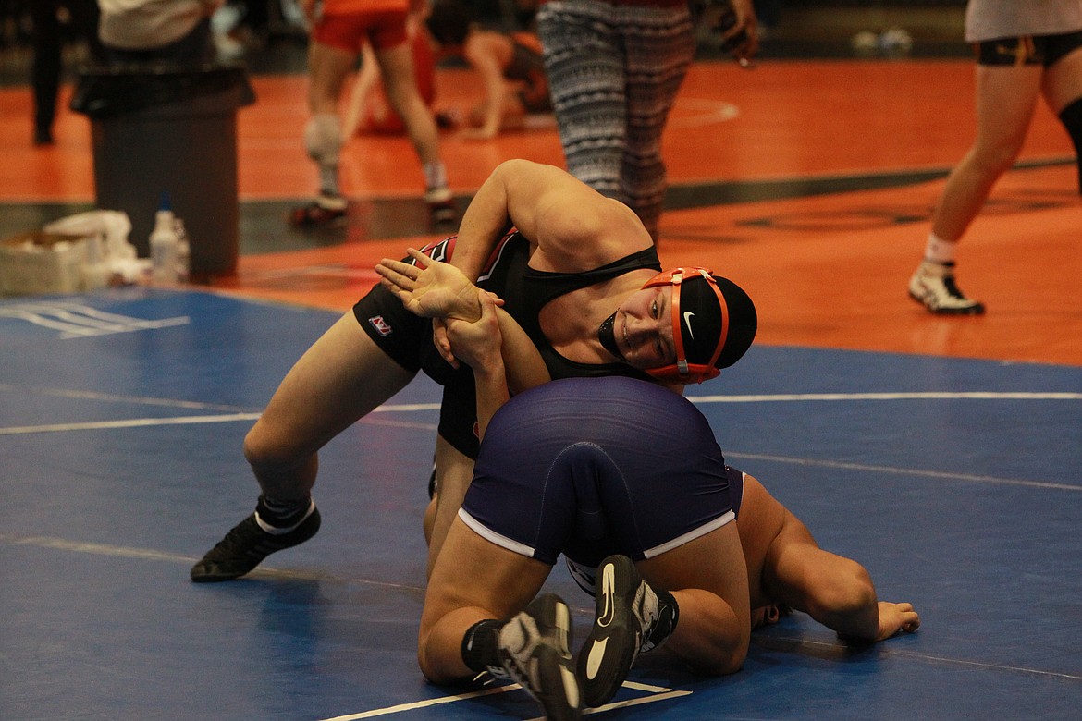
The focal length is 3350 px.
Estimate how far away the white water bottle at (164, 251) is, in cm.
1458.6
